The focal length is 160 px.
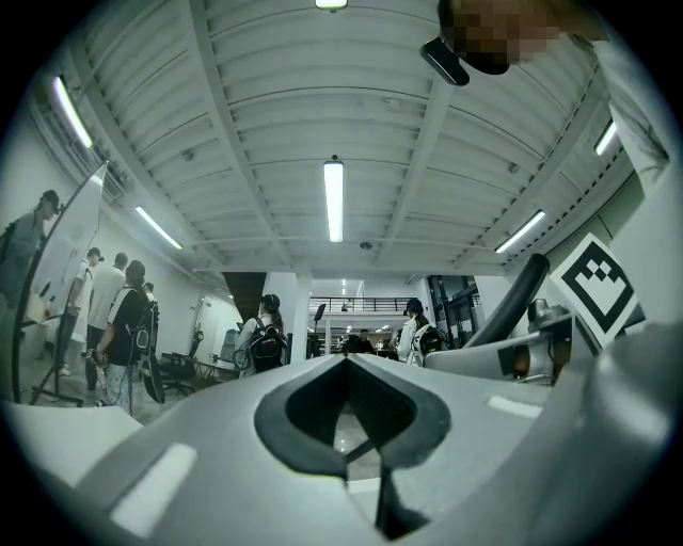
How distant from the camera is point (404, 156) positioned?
142.4 cm

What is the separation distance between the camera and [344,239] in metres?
2.756

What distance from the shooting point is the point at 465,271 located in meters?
3.284

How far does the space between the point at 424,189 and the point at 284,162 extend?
5.581 feet

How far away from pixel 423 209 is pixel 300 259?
8.169ft

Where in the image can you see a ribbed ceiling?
[247,117]

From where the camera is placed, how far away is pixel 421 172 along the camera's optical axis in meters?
1.426

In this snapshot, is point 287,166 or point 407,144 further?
point 287,166

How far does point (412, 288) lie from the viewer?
614.7cm

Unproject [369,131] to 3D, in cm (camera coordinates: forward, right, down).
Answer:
(122.4, 25.1, -134.7)

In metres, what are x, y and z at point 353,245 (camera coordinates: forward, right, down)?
(2.944, 0.193, -0.509)

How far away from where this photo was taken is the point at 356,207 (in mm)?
2123

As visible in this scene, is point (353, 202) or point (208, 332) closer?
point (353, 202)

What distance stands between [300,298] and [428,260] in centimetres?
282.8

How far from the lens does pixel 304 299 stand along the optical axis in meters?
2.964

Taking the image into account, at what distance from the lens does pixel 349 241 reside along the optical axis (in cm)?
273.6

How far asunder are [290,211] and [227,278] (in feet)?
9.054
